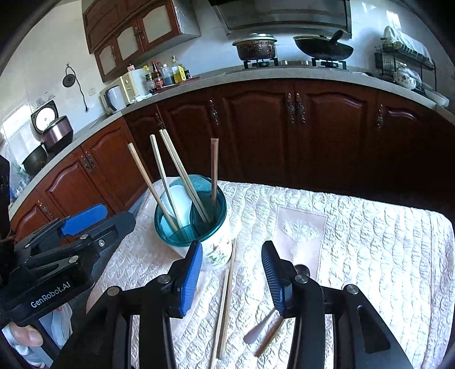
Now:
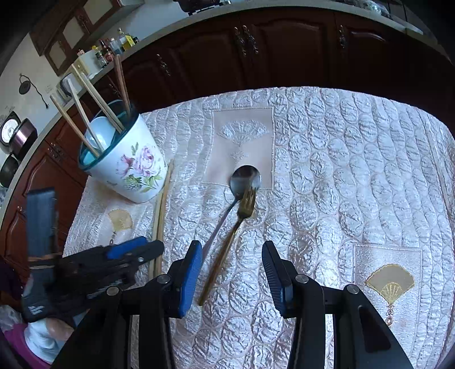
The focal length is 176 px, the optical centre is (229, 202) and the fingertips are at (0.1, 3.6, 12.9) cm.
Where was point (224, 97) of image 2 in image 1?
[290, 195]
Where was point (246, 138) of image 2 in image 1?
[301, 238]
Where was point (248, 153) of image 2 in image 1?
[302, 252]
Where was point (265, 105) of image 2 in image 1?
[321, 213]
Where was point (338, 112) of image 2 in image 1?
[371, 225]
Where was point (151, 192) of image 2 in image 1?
[218, 266]
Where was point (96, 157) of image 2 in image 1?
[173, 229]
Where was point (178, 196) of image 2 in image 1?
[244, 277]
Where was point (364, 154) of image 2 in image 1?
[380, 260]
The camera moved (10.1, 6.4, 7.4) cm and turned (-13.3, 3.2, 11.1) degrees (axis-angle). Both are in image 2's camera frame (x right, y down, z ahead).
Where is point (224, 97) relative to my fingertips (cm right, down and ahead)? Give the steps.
Same point in image 1: (290, 195)
Lens distortion: too large to triangulate
Estimated depth: about 26.2 cm
Right of the camera: about -0.8 cm
Down from the camera: about -18.0 cm
From the fingertips = (right, down, depth) - fingertips = (-0.8, -18.0, 26.2) - (0.1, 3.6, 12.9) = (-0.9, -21.6, 13.3) cm
Would closing now pinch that exact spot? no
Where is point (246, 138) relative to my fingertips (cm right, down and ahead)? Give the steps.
Same point in image 1: (301, 238)
Lens distortion: too large to triangulate
Estimated depth: about 25.0 cm
Right of the camera: about 2.6 cm
Down from the camera: about -9.4 cm
From the fingertips = (right, down, depth) - fingertips = (2.6, -9.4, 25.0) - (0.1, 3.6, 12.9) = (2.5, -13.0, 12.1) cm
Would closing now pinch that exact spot? no
